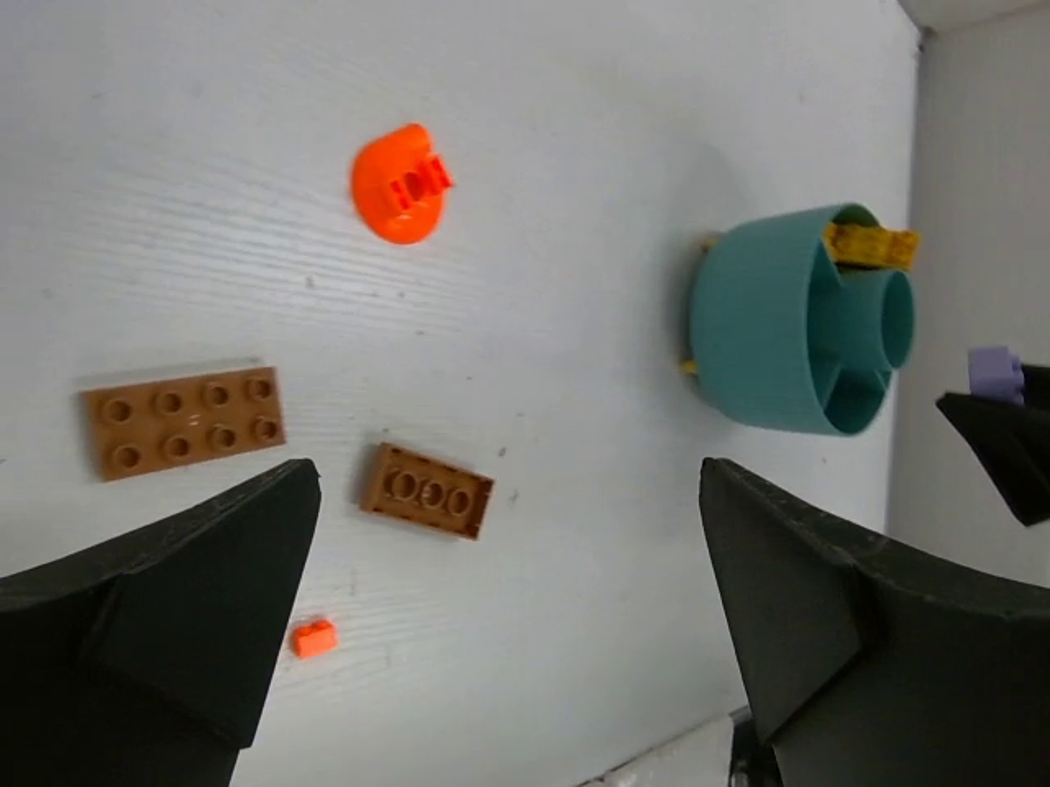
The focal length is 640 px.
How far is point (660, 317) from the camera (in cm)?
42.6
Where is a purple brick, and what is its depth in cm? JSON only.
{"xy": [996, 377], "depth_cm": 34.8}
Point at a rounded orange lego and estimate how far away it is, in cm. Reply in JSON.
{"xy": [399, 179], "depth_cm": 27.4}
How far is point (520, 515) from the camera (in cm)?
35.2
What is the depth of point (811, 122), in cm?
55.6
